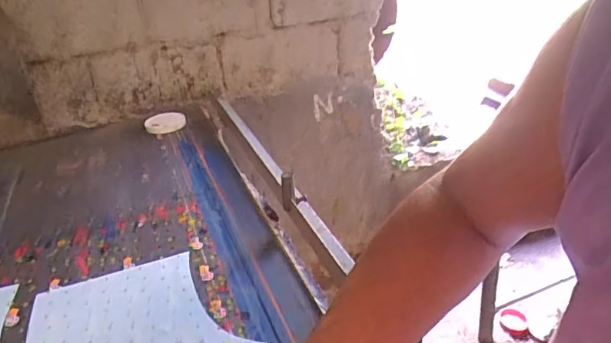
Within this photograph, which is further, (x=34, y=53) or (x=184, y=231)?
(x=34, y=53)

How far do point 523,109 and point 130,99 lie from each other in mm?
1411

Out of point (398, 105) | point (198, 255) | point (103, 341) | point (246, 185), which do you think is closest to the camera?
point (103, 341)

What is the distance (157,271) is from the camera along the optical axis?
69.6 cm

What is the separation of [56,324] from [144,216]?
0.233 metres

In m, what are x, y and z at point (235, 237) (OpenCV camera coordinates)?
(-0.108, 0.102, 0.752)

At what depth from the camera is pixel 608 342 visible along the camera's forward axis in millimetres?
269

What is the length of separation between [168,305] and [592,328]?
49.8cm

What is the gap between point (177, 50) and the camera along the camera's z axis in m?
1.510

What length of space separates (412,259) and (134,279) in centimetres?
43.2

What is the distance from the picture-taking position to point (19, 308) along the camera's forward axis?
663 millimetres

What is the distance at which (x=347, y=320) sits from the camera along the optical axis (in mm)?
402

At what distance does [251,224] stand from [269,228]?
3.0cm

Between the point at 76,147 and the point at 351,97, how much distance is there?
36.36 inches

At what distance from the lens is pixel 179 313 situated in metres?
0.619

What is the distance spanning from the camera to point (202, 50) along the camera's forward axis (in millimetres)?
1554

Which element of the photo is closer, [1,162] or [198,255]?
[198,255]

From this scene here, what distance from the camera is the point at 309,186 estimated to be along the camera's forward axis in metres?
1.823

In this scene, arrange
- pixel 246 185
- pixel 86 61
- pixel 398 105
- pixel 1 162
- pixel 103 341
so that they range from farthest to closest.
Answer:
1. pixel 398 105
2. pixel 86 61
3. pixel 1 162
4. pixel 246 185
5. pixel 103 341

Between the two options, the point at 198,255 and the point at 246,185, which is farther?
the point at 246,185

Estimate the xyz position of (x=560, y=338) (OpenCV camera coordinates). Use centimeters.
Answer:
(17.1, 11.2, 32.8)

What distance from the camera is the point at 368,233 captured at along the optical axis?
2.013 metres

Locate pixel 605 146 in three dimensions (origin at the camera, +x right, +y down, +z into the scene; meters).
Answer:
(0.155, -0.013, 0.252)
